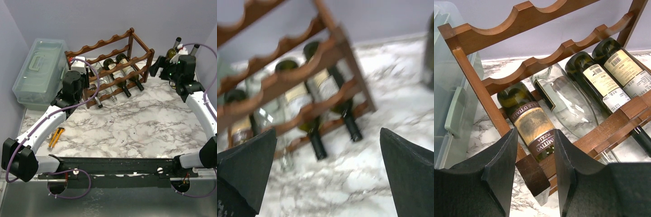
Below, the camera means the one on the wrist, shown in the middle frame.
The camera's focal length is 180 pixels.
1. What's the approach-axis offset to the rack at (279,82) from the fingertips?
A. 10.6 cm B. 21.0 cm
A. 10.6 cm
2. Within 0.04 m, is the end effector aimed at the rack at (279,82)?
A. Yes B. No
B. No
